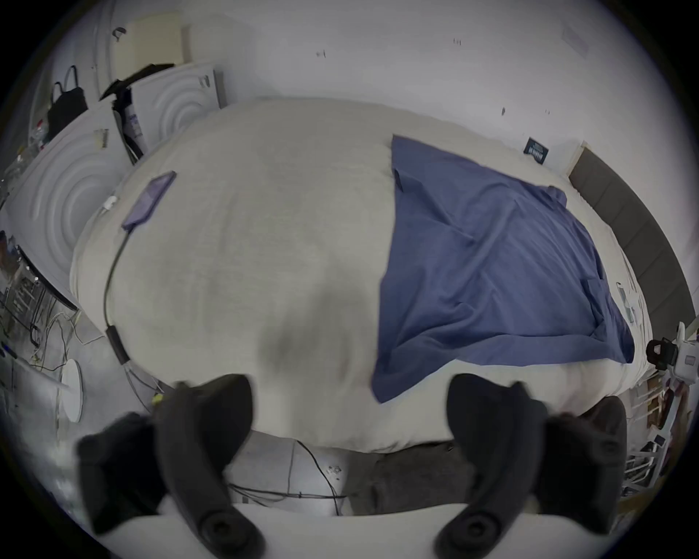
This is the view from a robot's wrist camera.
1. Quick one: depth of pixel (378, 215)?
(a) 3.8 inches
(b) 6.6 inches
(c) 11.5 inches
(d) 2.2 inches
c
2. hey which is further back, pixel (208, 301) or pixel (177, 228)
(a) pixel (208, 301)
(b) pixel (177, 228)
b
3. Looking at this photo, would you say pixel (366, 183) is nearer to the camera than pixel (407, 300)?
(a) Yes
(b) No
b
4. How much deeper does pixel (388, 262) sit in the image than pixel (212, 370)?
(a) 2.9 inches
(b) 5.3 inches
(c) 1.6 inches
a
